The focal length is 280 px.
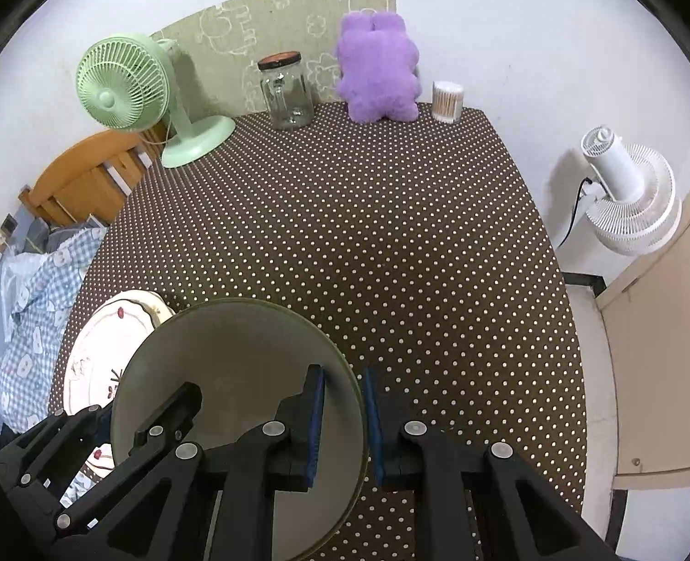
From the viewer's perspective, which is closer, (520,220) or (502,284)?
(502,284)

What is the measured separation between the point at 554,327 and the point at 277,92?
48.7cm

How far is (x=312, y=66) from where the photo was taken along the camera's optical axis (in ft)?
1.433

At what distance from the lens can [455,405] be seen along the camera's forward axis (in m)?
0.204

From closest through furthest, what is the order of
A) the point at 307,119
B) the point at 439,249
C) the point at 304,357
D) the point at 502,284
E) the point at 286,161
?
1. the point at 304,357
2. the point at 502,284
3. the point at 439,249
4. the point at 286,161
5. the point at 307,119

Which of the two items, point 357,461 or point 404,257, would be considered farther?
point 404,257

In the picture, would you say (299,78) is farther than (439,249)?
Yes

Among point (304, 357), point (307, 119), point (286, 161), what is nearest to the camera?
point (304, 357)

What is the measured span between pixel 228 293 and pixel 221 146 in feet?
1.116

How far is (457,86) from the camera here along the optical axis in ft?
1.230

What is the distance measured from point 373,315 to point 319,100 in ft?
1.603

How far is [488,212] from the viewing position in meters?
0.308

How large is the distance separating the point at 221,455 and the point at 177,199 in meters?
0.439

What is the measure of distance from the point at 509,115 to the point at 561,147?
0.176m

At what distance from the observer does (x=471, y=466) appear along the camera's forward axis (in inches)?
2.44

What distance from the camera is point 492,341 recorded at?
0.229m

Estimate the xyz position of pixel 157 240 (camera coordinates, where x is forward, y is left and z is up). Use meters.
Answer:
(0.345, 0.273, 0.063)

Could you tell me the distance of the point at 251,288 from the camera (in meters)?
0.281

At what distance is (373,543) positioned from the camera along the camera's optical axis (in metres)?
0.149

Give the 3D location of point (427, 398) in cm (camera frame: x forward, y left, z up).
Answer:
(21.0, -6.9, -9.6)

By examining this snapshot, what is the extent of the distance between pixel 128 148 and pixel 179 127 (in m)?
0.273

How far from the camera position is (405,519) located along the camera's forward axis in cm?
15.9

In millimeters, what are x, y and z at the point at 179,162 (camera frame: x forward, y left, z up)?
(443, 315, 234)
